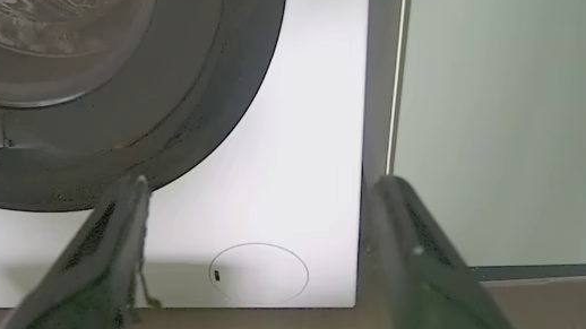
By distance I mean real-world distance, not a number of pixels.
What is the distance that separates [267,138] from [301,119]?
0.04 metres

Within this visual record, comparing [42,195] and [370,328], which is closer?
[42,195]

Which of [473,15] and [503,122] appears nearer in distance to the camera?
[473,15]

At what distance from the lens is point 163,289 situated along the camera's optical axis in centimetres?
66.1

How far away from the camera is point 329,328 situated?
0.69 meters

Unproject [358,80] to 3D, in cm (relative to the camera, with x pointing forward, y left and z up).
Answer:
(48.2, -5.5, 7.3)

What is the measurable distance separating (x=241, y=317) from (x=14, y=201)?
0.32 metres

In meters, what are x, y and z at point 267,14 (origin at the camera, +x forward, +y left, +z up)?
(0.391, 0.019, 0.108)

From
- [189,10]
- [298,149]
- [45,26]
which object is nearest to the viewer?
[189,10]

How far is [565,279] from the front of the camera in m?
0.74

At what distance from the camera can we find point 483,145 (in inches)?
21.67

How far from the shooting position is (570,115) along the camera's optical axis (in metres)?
0.53

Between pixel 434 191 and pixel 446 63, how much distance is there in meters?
0.15

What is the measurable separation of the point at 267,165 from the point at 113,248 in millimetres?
446

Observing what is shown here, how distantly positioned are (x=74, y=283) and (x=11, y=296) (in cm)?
67.8

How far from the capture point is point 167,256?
2.033 ft

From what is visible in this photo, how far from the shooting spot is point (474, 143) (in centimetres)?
54.8

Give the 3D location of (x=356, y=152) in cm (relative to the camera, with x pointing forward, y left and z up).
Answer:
(53.1, -5.9, 1.2)

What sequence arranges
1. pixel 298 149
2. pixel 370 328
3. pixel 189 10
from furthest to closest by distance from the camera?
pixel 370 328, pixel 298 149, pixel 189 10

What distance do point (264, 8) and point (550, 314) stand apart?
54.0 centimetres

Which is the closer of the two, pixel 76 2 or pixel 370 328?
pixel 76 2

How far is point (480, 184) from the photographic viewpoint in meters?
0.58

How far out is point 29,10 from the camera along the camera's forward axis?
44.8cm
